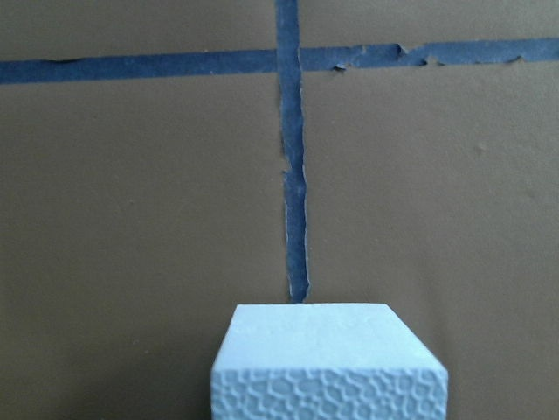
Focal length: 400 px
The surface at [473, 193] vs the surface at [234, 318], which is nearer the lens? That would be the surface at [234, 318].
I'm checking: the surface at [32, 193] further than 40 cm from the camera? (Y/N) N
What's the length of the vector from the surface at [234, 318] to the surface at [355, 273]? The distance is about 6.2 cm.
